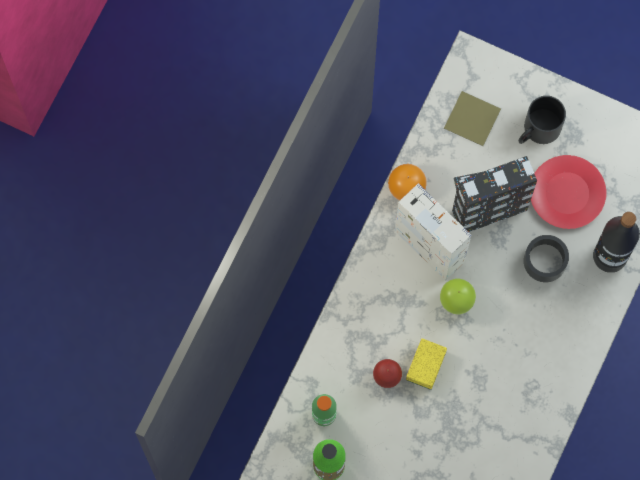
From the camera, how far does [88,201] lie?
5.786 meters

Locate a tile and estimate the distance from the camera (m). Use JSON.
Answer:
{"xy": [472, 118], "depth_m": 4.927}

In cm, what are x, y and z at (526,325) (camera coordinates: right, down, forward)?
(44.6, 18.5, 480.8)

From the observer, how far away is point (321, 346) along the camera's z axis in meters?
4.796

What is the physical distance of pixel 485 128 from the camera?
492.1 centimetres

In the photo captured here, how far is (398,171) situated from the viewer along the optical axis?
4.825 metres

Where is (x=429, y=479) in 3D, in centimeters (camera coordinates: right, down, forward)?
(23.2, 50.8, 472.1)

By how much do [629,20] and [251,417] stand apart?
1461mm

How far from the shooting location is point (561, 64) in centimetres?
588.5

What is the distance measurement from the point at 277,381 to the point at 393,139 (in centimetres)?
71.1

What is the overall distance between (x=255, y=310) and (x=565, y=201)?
0.898m

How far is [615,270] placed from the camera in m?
4.824

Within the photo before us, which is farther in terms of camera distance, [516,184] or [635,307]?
[635,307]

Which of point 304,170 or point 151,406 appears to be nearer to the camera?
point 151,406

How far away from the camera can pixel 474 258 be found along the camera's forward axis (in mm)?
4847

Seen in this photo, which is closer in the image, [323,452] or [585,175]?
[323,452]

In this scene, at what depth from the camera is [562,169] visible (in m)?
4.892

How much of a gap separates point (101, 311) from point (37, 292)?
173 millimetres

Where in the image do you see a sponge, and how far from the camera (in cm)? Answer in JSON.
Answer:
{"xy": [426, 364], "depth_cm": 474.9}
